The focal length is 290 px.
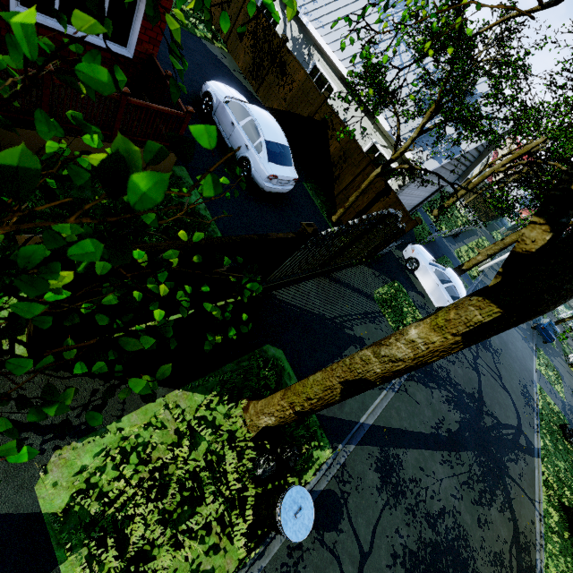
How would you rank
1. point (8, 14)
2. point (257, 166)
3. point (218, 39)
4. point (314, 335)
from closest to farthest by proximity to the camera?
point (8, 14) < point (314, 335) < point (257, 166) < point (218, 39)

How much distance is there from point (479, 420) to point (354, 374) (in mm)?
10858

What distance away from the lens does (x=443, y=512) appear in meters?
7.49

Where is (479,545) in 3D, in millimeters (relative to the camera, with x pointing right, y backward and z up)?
(5167, -7672, -6941)

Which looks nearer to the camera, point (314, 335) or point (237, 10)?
point (314, 335)

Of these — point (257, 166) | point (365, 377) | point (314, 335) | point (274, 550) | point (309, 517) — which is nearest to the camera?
point (365, 377)

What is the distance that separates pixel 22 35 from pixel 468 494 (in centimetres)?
1186

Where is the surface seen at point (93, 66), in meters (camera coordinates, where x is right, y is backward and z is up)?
(-0.27, -0.39, 0.30)

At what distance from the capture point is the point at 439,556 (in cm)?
668

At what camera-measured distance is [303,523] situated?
168 inches

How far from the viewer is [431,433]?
8922mm

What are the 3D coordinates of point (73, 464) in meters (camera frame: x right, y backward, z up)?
(-2.77, -3.73, -2.32)

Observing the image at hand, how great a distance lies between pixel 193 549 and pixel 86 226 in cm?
499

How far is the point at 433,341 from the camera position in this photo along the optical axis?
2.97 metres

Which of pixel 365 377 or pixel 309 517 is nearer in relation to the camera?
pixel 365 377

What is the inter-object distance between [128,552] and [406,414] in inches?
297

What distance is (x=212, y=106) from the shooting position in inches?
371

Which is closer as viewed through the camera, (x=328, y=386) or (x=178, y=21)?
(x=328, y=386)

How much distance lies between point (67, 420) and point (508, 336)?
82.5 feet

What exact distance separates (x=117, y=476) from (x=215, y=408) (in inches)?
66.3

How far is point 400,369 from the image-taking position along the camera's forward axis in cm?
332

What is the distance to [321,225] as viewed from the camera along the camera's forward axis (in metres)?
11.1

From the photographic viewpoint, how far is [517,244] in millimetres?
2588
